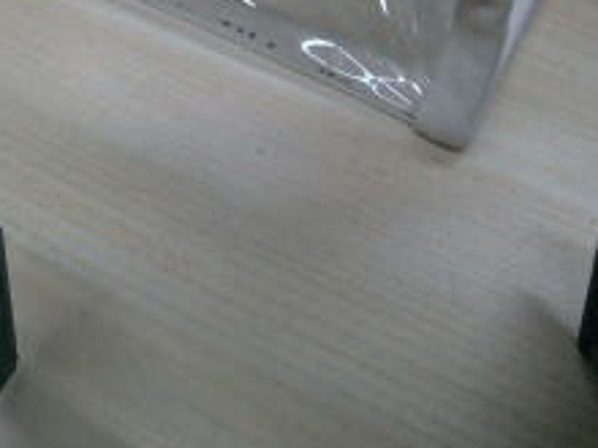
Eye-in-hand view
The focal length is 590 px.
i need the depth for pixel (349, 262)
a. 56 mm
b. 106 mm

b

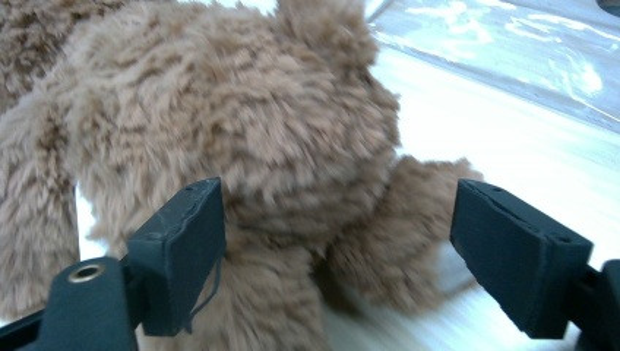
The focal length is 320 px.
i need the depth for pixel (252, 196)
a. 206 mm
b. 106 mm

b

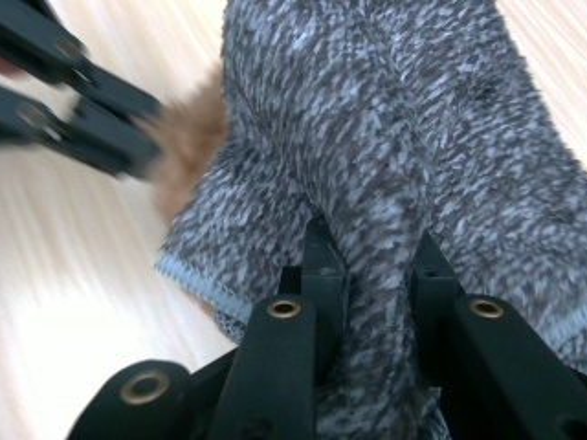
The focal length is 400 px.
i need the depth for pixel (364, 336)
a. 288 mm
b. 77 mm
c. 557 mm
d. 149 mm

b

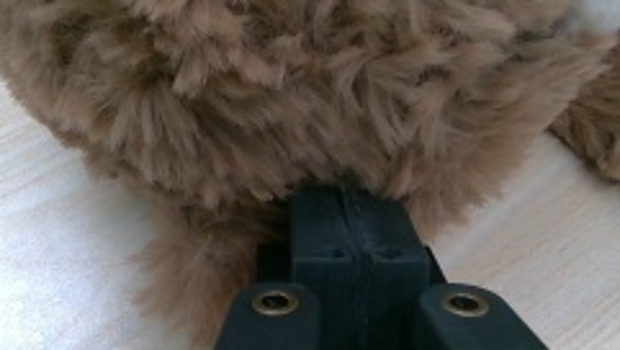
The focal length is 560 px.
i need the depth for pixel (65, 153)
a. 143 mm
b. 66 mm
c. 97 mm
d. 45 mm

a

